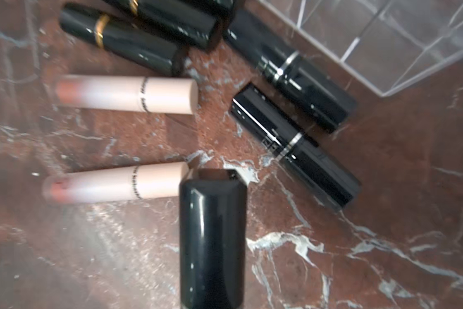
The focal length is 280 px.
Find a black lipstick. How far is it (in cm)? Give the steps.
Pixel: (332, 183)
Endpoints: (235, 96), (350, 200)
Apparent span = √((350 - 235)² + (200 - 96)²) = 155 px
True span ≈ 7.5 cm
Depth = focal length × true span / apparent span = 280 × 7.5 / 155 = 13.5 cm
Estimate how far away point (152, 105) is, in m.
0.16
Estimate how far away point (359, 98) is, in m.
0.15
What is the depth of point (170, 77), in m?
0.16
